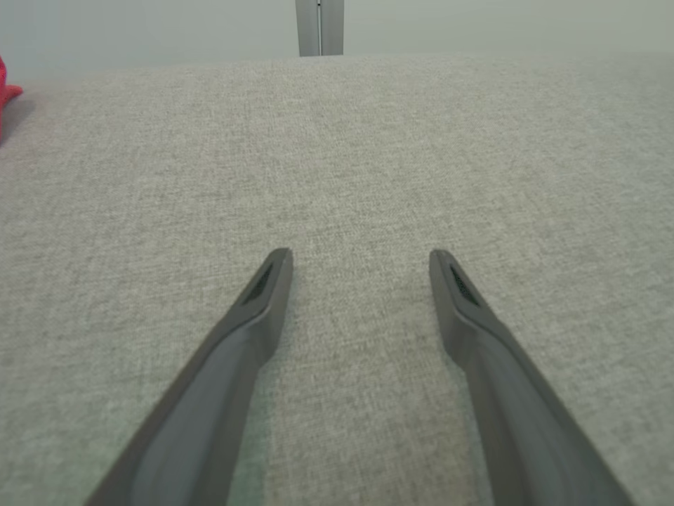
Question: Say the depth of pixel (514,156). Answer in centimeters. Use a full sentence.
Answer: The distance between the lens and pixel (514,156) is 15 cm.

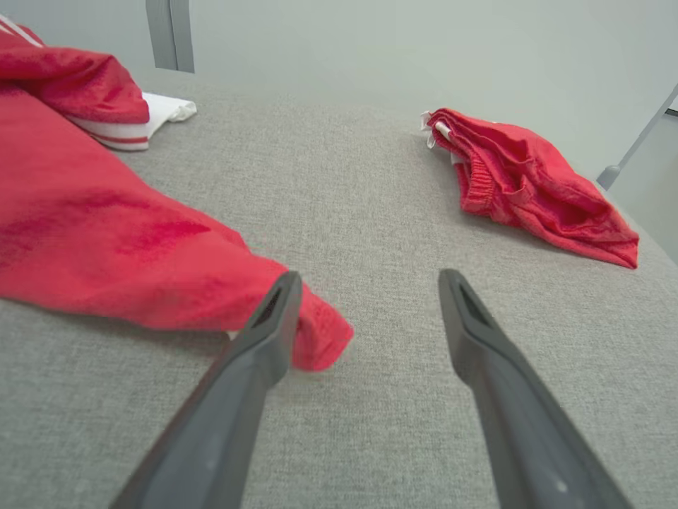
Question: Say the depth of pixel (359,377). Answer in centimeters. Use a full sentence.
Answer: The distance between the lens and pixel (359,377) is 16 cm.

